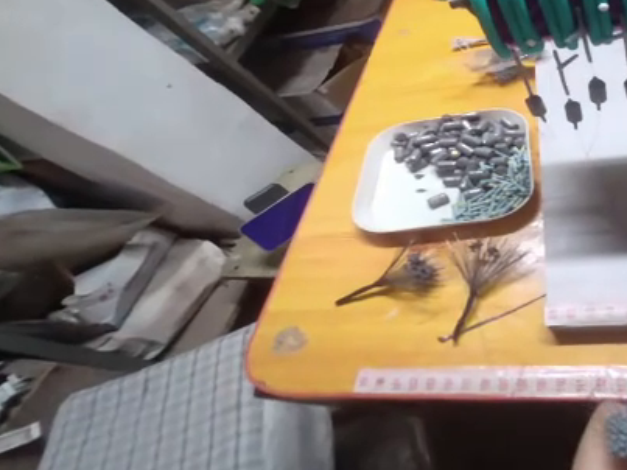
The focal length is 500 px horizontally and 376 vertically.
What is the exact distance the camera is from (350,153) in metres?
0.445

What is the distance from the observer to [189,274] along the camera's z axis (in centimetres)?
114.0

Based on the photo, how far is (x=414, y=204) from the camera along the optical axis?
37.5 centimetres

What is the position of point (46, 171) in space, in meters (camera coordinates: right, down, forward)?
(-0.430, -0.160, 1.039)

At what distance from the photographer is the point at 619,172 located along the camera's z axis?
0.276 meters

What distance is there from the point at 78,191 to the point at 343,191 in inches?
32.56

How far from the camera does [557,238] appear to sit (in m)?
0.282

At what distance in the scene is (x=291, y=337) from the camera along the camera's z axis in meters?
0.370

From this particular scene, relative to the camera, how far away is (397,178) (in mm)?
398

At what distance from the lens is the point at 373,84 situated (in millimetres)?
494

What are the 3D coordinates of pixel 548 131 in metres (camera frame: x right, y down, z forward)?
(0.164, -0.095, 0.325)

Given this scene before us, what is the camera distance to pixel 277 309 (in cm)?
38.7

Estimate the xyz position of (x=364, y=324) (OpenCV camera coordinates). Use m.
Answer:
(0.034, 0.073, 0.343)
